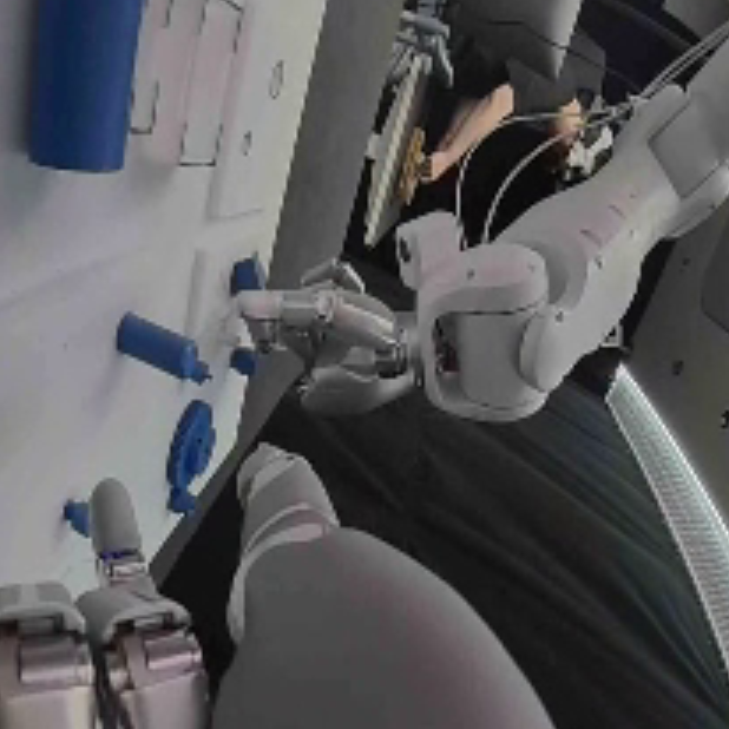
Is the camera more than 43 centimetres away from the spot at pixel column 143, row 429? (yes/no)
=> no
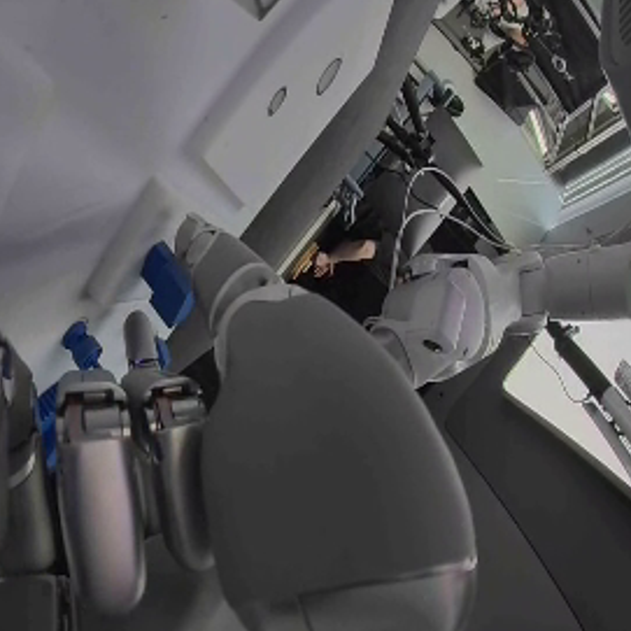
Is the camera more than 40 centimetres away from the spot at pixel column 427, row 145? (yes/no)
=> yes
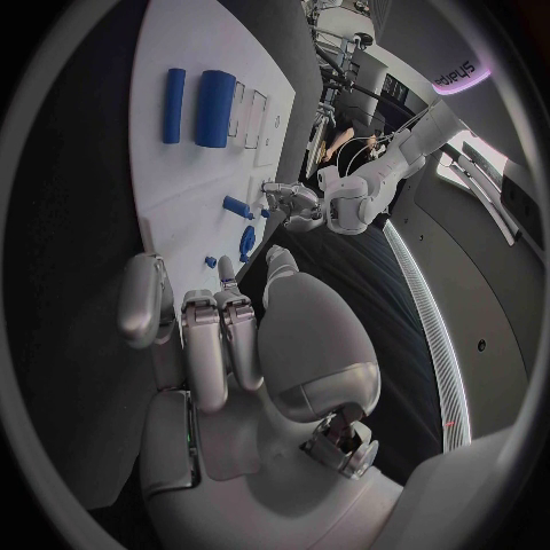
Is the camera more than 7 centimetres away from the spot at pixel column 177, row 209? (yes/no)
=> yes
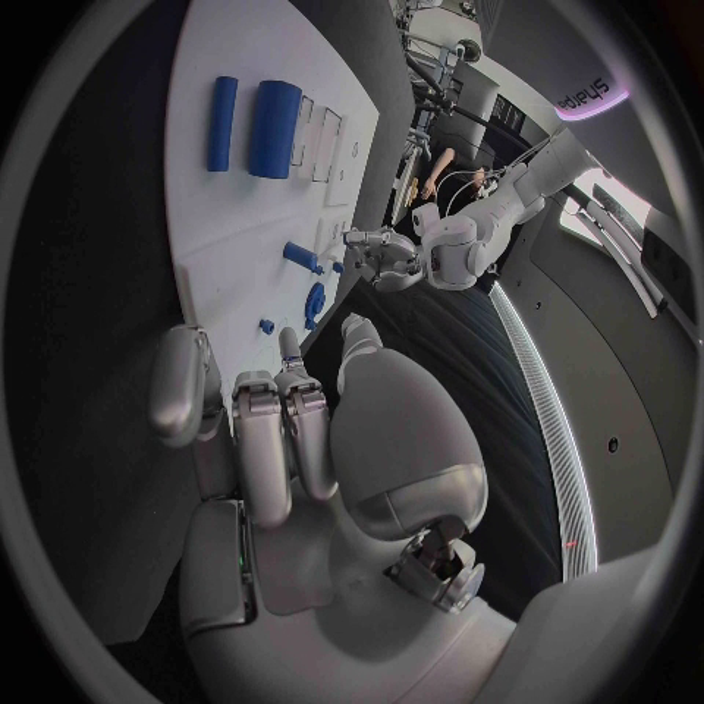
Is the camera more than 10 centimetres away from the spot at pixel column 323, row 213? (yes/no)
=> yes
